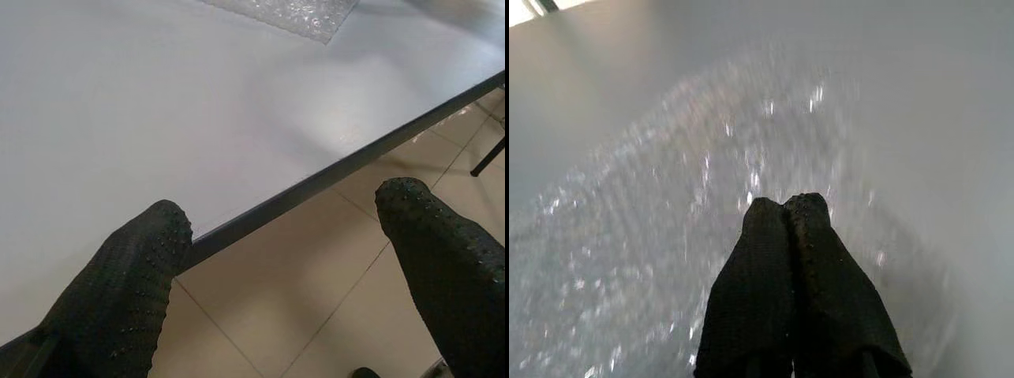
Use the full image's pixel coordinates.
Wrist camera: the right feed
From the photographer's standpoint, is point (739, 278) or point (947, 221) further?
point (947, 221)

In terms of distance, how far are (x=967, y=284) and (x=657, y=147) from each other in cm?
15.1

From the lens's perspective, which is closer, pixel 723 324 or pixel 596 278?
pixel 723 324

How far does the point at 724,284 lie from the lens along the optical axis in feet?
0.209

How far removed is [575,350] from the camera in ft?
0.395

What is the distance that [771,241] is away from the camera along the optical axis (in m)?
0.070

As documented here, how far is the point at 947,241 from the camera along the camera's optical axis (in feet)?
0.366

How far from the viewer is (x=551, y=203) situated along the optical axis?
17.2 centimetres

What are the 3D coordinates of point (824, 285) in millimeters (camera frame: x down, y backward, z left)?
(19, -61, -12)

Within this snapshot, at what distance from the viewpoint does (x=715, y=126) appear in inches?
6.73

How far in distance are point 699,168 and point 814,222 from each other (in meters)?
0.094

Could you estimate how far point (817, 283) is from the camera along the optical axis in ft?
0.204

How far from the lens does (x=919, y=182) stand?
12.8 cm

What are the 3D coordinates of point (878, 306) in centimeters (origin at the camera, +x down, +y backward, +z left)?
(2.3, -6.2, -2.2)

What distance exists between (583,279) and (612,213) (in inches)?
1.29

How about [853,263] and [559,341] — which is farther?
[559,341]

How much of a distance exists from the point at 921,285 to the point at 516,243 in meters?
0.185

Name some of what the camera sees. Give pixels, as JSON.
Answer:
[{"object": "thin film", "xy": [667, 237]}]
